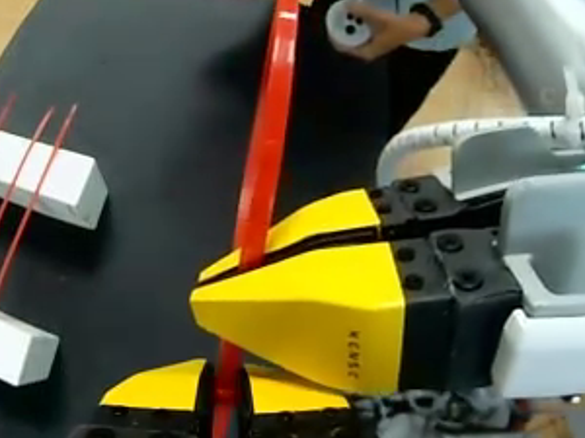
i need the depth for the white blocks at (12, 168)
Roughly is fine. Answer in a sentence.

The depth at the white blocks at (12, 168) is 41 centimetres.

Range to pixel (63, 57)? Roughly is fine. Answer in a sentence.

Looking through the camera, pixel (63, 57) is about 58 centimetres away.

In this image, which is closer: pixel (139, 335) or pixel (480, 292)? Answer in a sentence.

Looking at pixel (139, 335) and pixel (480, 292), the camera sits closer to pixel (480, 292).

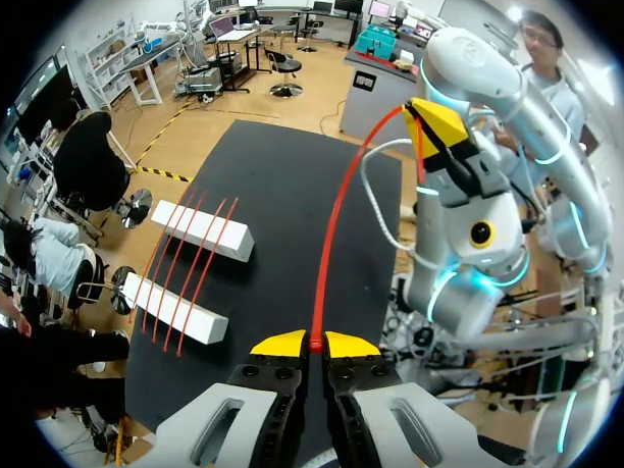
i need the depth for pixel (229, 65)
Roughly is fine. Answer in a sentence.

The depth at pixel (229, 65) is 191 centimetres.

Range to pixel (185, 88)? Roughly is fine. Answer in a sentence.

Looking through the camera, pixel (185, 88) is about 192 centimetres away.

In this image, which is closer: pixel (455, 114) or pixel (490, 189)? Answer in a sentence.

Looking at pixel (455, 114) and pixel (490, 189), the camera sits closer to pixel (455, 114).

